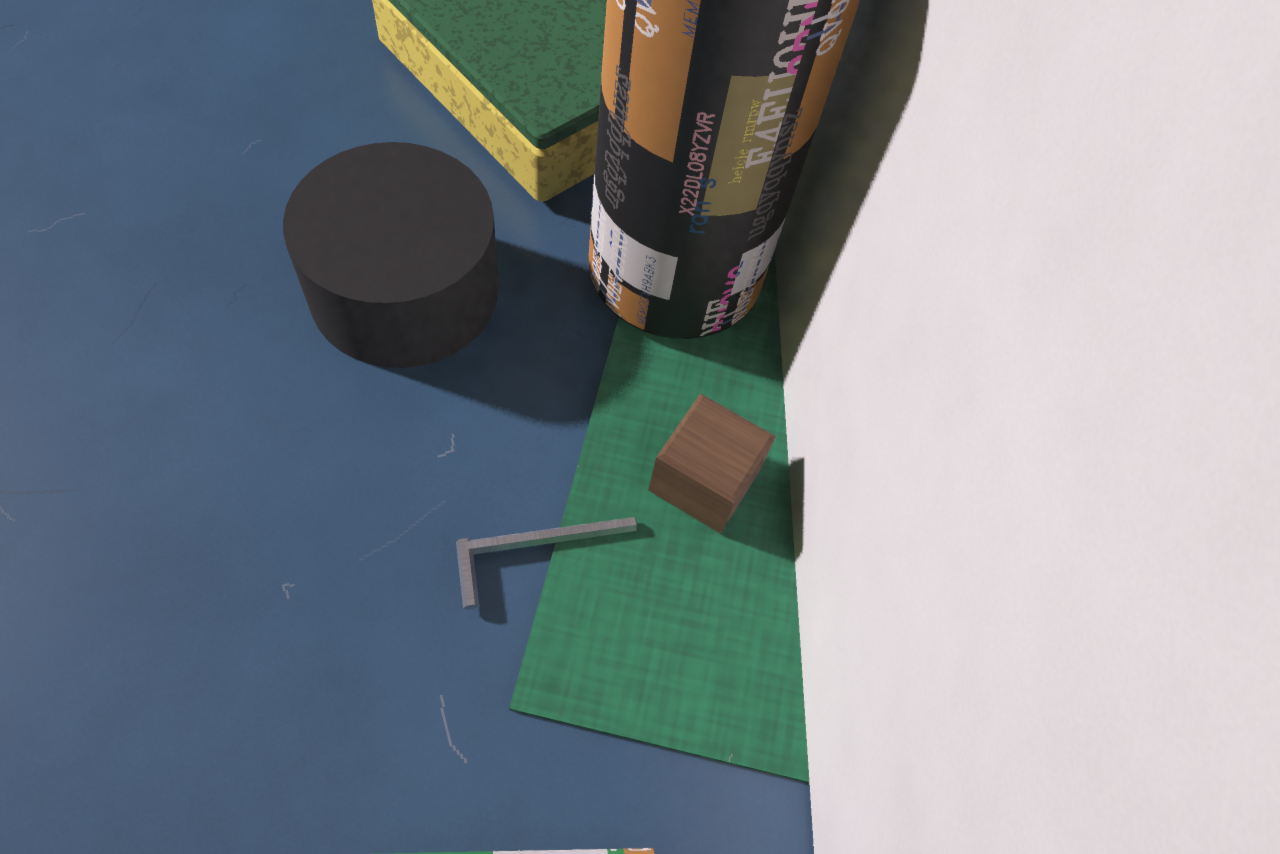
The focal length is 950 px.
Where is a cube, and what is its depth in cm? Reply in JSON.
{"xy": [710, 462], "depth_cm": 23.5}
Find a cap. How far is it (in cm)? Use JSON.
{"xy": [394, 253], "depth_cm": 24.8}
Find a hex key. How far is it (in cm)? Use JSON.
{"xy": [525, 541], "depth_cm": 24.2}
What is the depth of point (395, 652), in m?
0.231
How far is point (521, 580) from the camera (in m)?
0.242
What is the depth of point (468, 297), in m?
0.256
